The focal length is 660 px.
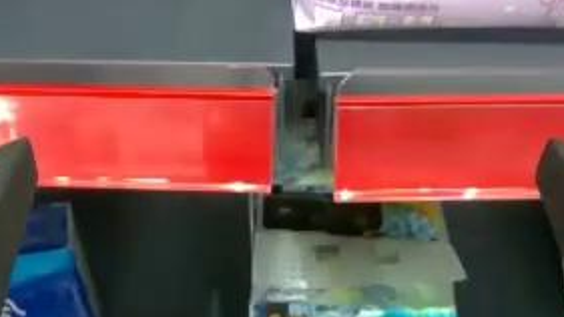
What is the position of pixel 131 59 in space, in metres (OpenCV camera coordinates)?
(-0.058, -0.038, 0.248)

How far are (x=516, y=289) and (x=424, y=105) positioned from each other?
48.5 centimetres

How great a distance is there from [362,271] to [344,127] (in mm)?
212

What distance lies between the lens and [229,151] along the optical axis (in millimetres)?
250

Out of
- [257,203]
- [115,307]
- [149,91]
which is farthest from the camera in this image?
[115,307]

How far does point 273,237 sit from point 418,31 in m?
0.224

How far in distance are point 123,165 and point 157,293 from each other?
429 millimetres

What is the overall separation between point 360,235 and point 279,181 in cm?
21.3

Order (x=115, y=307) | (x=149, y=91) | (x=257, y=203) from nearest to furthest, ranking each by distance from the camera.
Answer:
1. (x=149, y=91)
2. (x=257, y=203)
3. (x=115, y=307)

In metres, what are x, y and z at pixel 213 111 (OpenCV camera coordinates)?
(-0.026, -0.017, 0.245)

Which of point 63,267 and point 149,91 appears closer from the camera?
point 149,91

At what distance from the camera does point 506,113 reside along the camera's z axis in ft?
0.820

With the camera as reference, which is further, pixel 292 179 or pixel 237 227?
pixel 237 227

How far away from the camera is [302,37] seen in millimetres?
270

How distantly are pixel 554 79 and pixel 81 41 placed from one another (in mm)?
179

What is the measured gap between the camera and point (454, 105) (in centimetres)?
24.8

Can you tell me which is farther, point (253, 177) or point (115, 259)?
point (115, 259)

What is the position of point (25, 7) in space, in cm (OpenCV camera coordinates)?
(-10.6, -6.3, 26.6)

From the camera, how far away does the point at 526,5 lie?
0.244m

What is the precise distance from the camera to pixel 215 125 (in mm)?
247

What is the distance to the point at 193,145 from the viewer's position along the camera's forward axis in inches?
9.78

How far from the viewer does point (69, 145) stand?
246mm

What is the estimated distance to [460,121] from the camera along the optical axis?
0.250 metres
